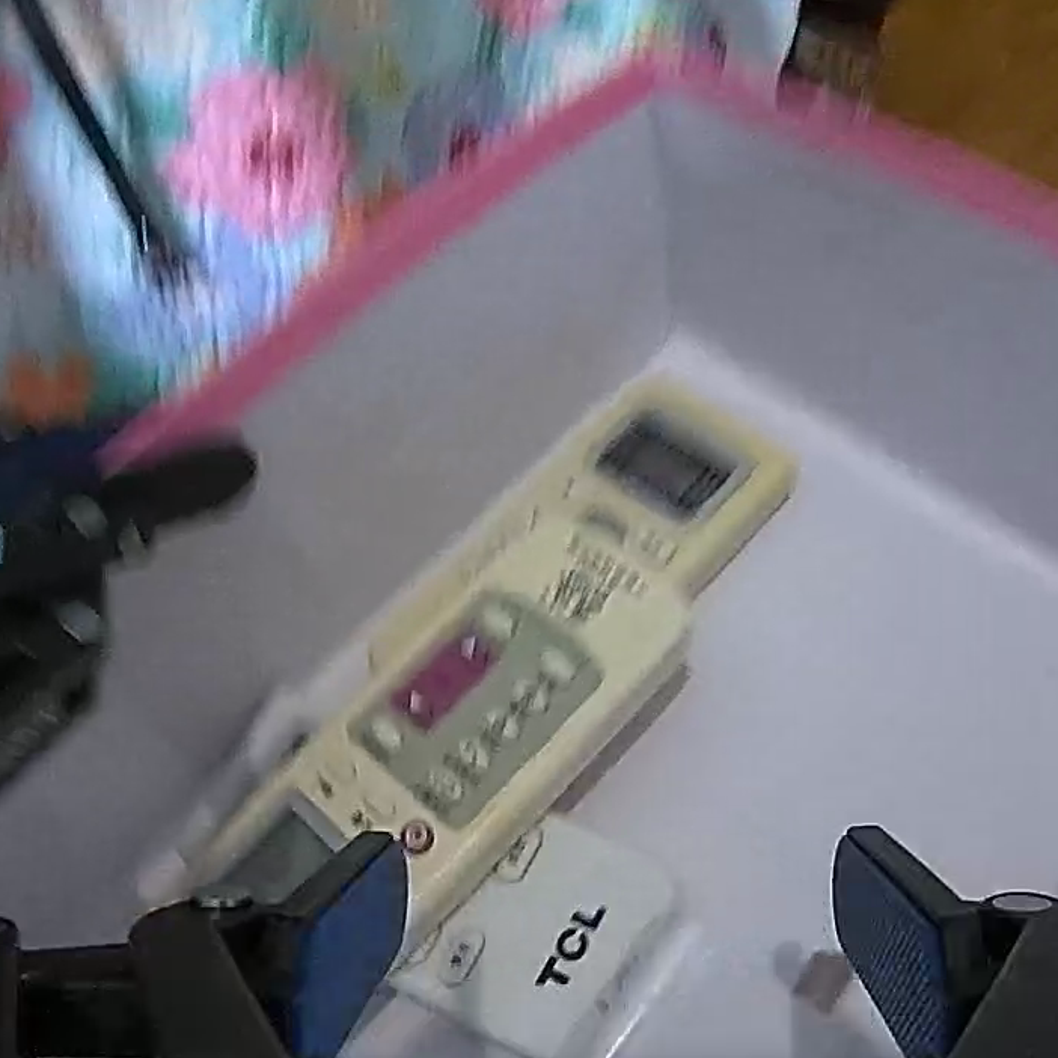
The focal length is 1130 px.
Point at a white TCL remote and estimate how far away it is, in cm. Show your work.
Location: (571, 951)
Edge pixels: (482, 1039), (609, 841)
Apparent span = √((609 − 482)² + (1039 − 841)²) = 235 px
Physical span ≈ 5.8 cm
Depth = focal length × physical span / apparent span = 1130 × 5.8 / 235 = 27.9 cm
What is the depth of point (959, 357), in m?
0.281
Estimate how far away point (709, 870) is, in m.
0.279
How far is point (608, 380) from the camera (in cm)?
36.5
